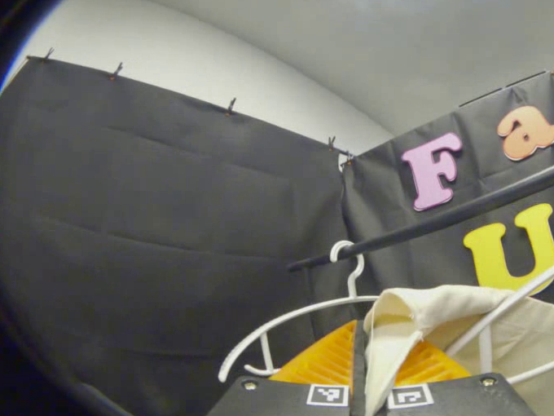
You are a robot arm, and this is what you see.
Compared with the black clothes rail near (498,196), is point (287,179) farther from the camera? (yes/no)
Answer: yes
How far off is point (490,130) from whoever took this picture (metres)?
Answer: 0.736 metres
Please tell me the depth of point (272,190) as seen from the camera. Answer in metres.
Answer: 1.104 metres
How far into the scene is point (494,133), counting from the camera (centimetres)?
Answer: 71.5 centimetres
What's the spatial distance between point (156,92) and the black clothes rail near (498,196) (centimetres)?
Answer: 130.3 centimetres
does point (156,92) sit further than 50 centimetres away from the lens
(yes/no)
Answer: yes
